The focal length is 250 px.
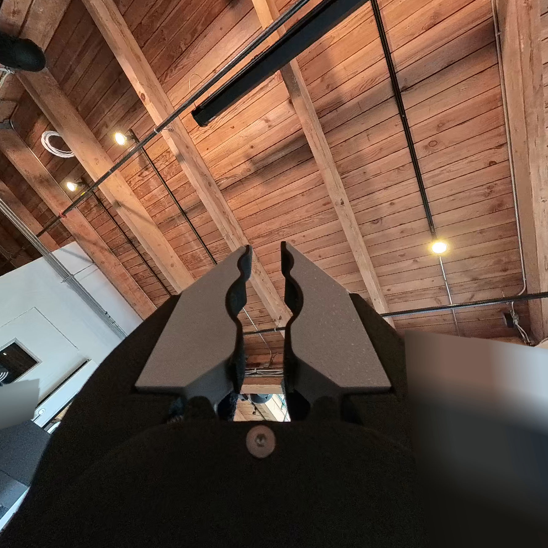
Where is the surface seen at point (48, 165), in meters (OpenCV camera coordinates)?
(-3.196, -1.533, 3.406)

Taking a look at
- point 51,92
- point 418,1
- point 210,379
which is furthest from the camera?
point 51,92

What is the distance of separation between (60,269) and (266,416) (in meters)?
4.376

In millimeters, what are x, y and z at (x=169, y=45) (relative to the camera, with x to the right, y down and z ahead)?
(-933, -2031, 2134)

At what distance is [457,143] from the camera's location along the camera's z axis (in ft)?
6.201

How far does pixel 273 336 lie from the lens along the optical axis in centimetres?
375.2

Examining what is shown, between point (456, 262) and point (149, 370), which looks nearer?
point (149, 370)

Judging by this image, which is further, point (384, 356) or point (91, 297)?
point (91, 297)

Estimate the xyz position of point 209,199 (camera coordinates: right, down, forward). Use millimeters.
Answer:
(-684, -788, 2576)

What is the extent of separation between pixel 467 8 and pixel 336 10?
0.849m

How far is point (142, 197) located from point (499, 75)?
3558 millimetres

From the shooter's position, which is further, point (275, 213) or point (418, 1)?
point (275, 213)

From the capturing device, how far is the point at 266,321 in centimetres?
364.6

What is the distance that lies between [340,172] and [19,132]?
4.267 m

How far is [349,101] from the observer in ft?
6.397

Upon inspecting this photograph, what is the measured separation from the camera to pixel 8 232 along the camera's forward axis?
15.366 ft

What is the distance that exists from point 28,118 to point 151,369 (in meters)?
4.754

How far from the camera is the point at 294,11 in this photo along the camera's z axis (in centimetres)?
137.0

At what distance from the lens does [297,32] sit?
1486 millimetres

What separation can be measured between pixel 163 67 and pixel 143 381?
3.097 meters

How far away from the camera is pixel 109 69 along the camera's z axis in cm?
240.4

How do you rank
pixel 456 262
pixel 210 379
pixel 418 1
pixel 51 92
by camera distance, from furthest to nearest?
pixel 51 92, pixel 456 262, pixel 418 1, pixel 210 379

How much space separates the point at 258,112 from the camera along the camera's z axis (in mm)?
2199
